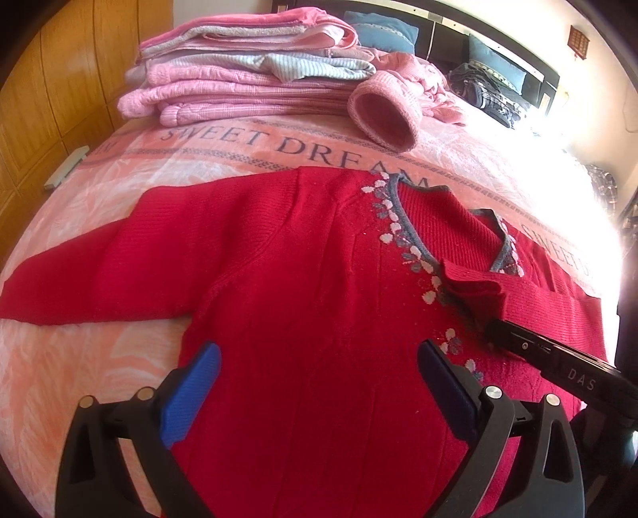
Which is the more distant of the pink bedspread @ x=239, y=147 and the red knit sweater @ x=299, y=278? the pink bedspread
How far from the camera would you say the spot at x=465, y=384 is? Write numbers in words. seven centimetres
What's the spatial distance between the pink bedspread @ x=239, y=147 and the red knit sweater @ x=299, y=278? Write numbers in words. twenty-one centimetres
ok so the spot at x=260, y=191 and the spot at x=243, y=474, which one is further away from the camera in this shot the spot at x=260, y=191
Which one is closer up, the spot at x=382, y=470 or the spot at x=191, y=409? the spot at x=191, y=409
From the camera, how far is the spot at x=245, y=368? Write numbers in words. fourteen centimetres
